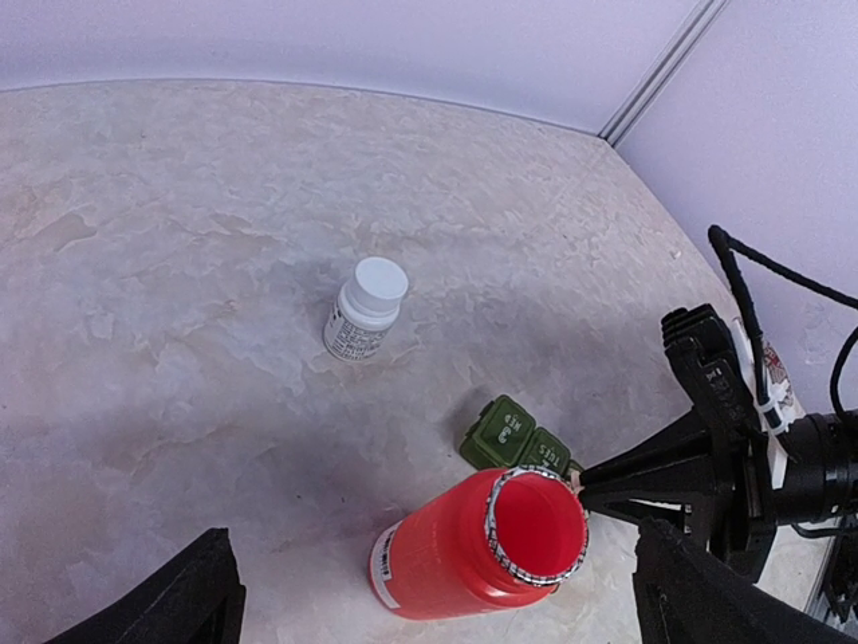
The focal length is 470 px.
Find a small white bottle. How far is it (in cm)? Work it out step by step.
Pixel: (365, 314)
Opposite edges: (338, 296), (391, 323)
Span in the image = √((391 - 338)² + (323 - 296)²) = 59 px
Real span ≈ 3.1 cm
Distance = focal length × real span / span in the image = 470 × 3.1 / 59 = 24.7 cm
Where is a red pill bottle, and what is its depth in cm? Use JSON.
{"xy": [489, 546], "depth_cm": 13.1}
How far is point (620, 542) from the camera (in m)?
0.275
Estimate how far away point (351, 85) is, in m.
0.500
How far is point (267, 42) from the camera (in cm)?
40.5
